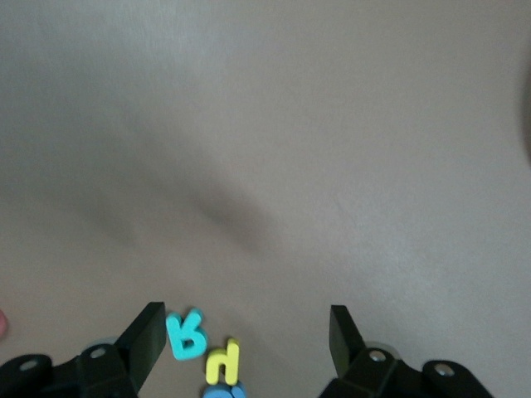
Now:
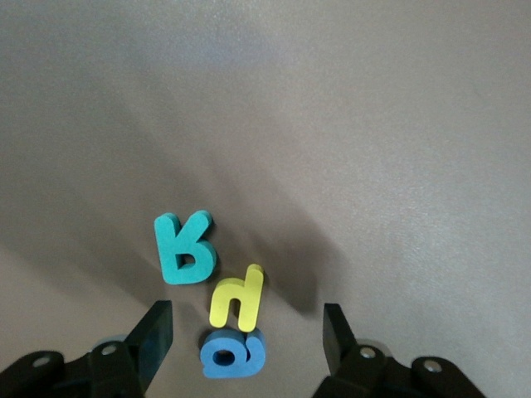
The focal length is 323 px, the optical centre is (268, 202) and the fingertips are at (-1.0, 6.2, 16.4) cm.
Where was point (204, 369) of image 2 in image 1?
out of view
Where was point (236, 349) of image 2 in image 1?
[226, 397]
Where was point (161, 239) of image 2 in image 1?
[171, 331]
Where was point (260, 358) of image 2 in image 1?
out of view
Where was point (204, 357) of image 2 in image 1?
out of view
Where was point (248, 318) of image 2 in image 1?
[231, 375]
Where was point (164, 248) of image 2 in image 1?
[173, 337]
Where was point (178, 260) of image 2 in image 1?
[183, 344]
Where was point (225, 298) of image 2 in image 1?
[215, 364]
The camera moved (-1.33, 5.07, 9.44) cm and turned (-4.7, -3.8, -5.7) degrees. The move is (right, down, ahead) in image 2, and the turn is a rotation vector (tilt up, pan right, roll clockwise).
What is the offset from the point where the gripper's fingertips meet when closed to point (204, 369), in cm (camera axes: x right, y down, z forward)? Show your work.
Match in image 1: out of view, so can't triangulate
Depth by eye ≈ 16.2 cm
Right of the camera = (x - centre x) * depth / focal length = (204 - 268) * 16.2 / 323 = -3.2 cm
Down from the camera = (y - centre y) * depth / focal length = (369 - 202) * 16.2 / 323 = 8.4 cm
Offset = (right, down, depth) - fingertips = (-3.2, 8.4, 16.2) - (-1.0, 6.2, 16.4) = (-2.2, 2.2, -0.2) cm
Is that point where the fingertips would close? no
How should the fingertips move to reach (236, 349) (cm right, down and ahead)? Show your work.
Match in image 1: (226, 397)
Lens distortion: small
Corrected for the turn = (226, 397) rotated by (4.7, 3.8, 5.7) degrees = (232, 357)
Disparity in y = 357 - 349 = 8 px, too small to triangulate
Depth by eye ≈ 15.9 cm
Right of the camera = (x - centre x) * depth / focal length = (236 - 268) * 15.9 / 323 = -1.6 cm
Down from the camera = (y - centre y) * depth / focal length = (349 - 202) * 15.9 / 323 = 7.2 cm
Offset = (right, down, depth) - fingertips = (-1.6, 7.2, 15.9) - (-1.0, 6.2, 16.4) = (-0.6, 1.0, -0.5) cm
Is that point where the fingertips would close? maybe
